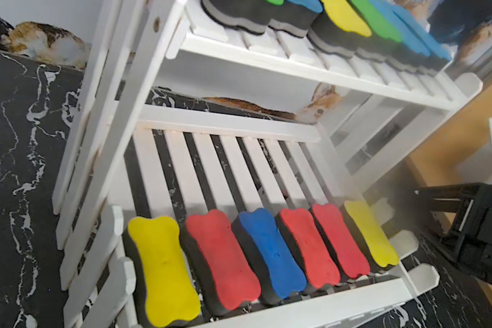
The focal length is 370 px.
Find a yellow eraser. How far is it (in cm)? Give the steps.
Pixel: (169, 302)
Edge pixels: (145, 218), (174, 323)
Size in the image = √((174 - 145)² + (323 - 218)²) = 109 px
True size ≈ 6.9 cm
Depth = focal length × true size / size in the image = 370 × 6.9 / 109 = 23.4 cm
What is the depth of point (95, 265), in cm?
25.9
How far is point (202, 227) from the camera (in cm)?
27.4
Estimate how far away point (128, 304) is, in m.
0.219
